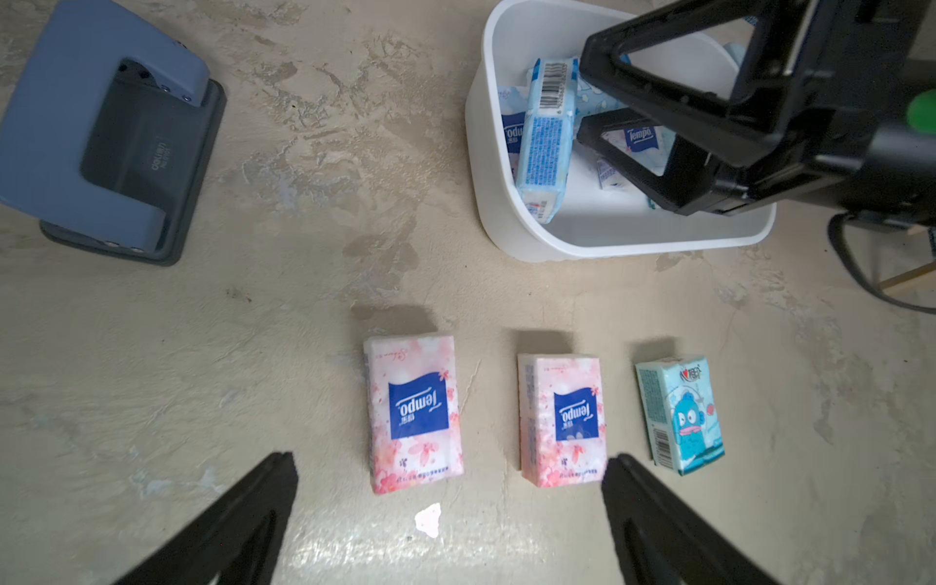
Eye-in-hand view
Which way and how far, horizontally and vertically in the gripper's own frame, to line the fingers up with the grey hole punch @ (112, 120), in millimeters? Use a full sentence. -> In the gripper's frame, pointing the fingers straight at the grey hole punch @ (112, 120) calls for a shift of 173 mm left and 82 mm up.
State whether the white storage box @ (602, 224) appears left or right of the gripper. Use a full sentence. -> To bring the tool in line with the white storage box @ (602, 224), nudge it right.
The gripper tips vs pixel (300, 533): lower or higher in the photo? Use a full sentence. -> The gripper tips are higher in the photo.
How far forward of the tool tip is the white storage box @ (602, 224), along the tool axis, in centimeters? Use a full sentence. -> Ignoring sideways offset, the white storage box @ (602, 224) is ahead of the fingertips along the gripper's axis by 20.4 cm.
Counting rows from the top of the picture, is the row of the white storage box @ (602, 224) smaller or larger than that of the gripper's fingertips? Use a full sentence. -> The row number is smaller for the white storage box @ (602, 224).
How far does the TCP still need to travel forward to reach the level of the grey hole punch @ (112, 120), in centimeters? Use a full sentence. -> In the gripper's forward direction, the gap from the tips to the grey hole punch @ (112, 120) measures 12.2 cm.
